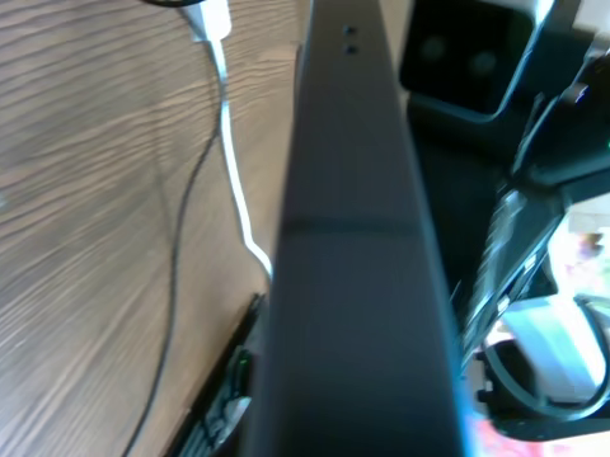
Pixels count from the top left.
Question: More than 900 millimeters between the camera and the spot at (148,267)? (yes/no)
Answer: No.

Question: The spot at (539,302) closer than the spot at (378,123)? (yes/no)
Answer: No.

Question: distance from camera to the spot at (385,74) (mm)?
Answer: 77 millimeters.

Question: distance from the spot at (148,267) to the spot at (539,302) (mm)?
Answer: 360 millimeters.

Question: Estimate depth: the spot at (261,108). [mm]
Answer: 696 millimeters.

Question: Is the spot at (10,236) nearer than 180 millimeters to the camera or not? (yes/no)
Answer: No.

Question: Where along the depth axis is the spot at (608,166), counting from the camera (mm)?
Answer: 209 millimeters.

